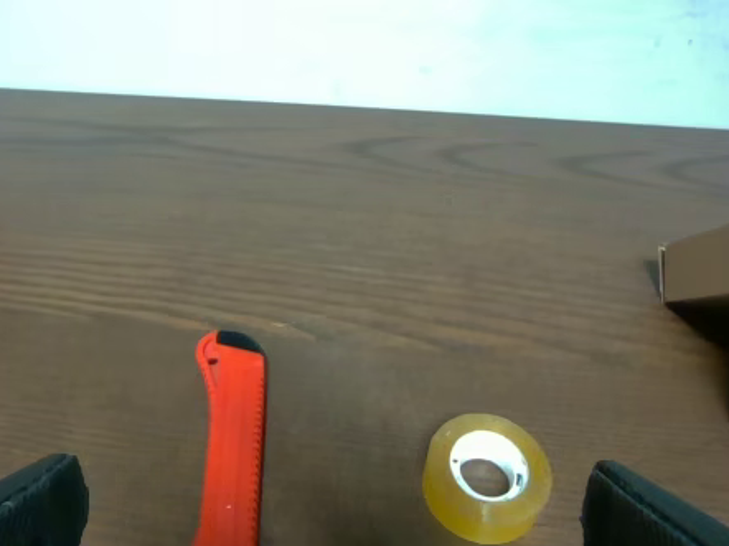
- Is the horizontal gap from the yellow tape roll to the right edge bigger than half the image width?
- No
- If a printer prints this photo starting from its top edge, which of the red box cutter or the yellow tape roll gets printed first?
- The red box cutter
- Seen from the wrist camera, if the gripper carried a box over to the red box cutter, which way would the gripper move, right or left?
- Left
- In an unmirrored copy of the camera image, which side of the yellow tape roll would the red box cutter appear on: left or right?
- Left
